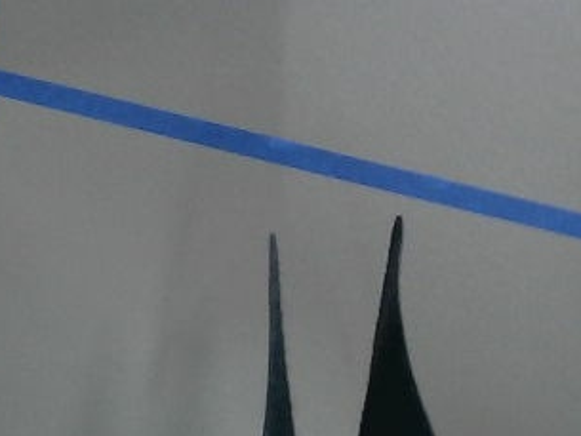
Input: What depth does the camera see the spot at (25, 292) at, in cm? Reply in plain English.
Output: 36.0cm.
Input: Give the depth of the spot at (376, 46) relative to the camera. (Unit: cm) Reply in plain English.
Output: Maybe 34.7cm.
Input: distance from camera to the spot at (461, 370), in cm? Reply in plain English.
Output: Maybe 36.5cm.
Input: what depth is the spot at (553, 385) at
(Unit: cm) Reply in plain English.
Output: Estimated at 36.6cm.
Input: How far away does the spot at (326, 118) sit from the point where this was shot, in cm? Reply in plain English.
Output: 35.0cm or so.
Input: how far apart the spot at (553, 385) and the spot at (254, 48)
(Unit: cm) Reply in plain English.
Output: Looks like 18.4cm.
